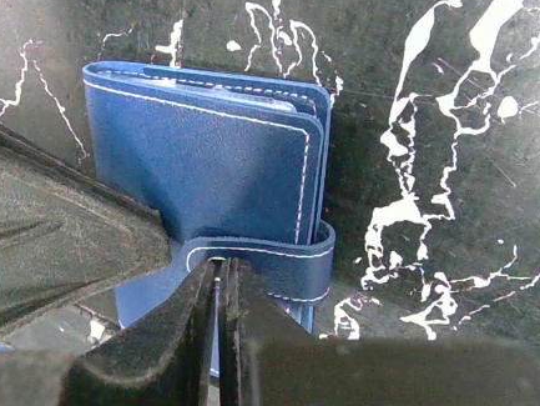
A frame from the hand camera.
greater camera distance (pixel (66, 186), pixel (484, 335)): Pixel (484, 335)
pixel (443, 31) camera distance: 117 mm
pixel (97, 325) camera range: 231 mm
